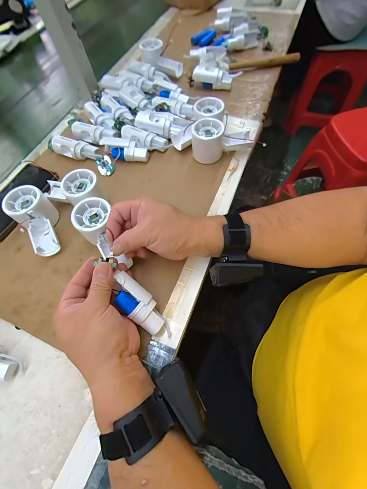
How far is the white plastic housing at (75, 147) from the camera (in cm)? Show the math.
Opposite edges: (48, 142), (102, 156)
Real size: about 11.1 cm
Apparent size = sqrt((102 - 48)^2 + (156 - 142)^2) = 56 px
Focal length: about 220 px
Depth = focal length * real size / apparent size = 220 * 11.1 / 56 = 43.6 cm
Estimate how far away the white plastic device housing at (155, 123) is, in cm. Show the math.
Opposite edges: (136, 115), (180, 131)
Real size: about 9.3 cm
Apparent size = sqrt((180 - 136)^2 + (131 - 115)^2) = 47 px
Depth = focal length * real size / apparent size = 220 * 9.3 / 47 = 43.5 cm
